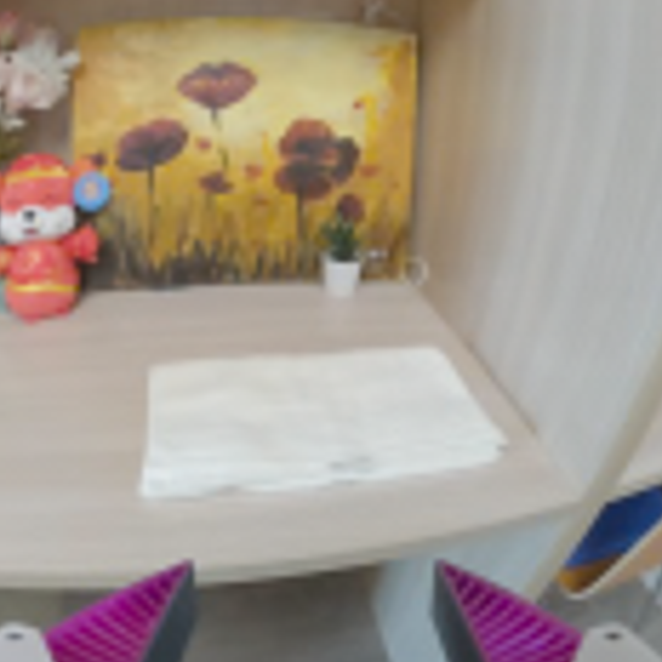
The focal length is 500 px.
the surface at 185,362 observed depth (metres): 0.549
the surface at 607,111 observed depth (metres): 0.348
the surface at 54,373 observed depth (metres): 0.506
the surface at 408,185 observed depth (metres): 0.730
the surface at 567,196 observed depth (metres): 0.419
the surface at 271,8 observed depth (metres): 0.620
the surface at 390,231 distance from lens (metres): 0.748
